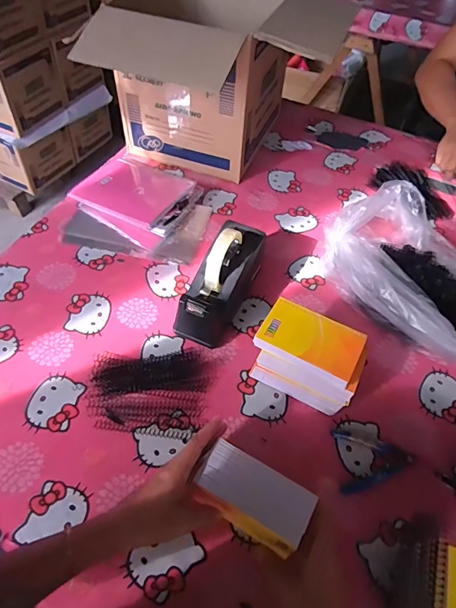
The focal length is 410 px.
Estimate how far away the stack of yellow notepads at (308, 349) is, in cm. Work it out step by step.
Edges: (256, 333), (359, 381)
Real size ~ 16.1 cm
Size in pixels = sqrt((359 - 256)**2 + (381 - 333)**2) = 114 px
Depth = focal length * real size / size in pixels = 410 * 16.1 / 114 = 57.9 cm
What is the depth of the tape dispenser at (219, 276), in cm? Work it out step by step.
Edges: (252, 228), (189, 340)
Real size ~ 20.5 cm
Size in pixels = sqrt((252 - 189)**2 + (340 - 228)**2) = 129 px
Depth = focal length * real size / size in pixels = 410 * 20.5 / 129 = 65.2 cm
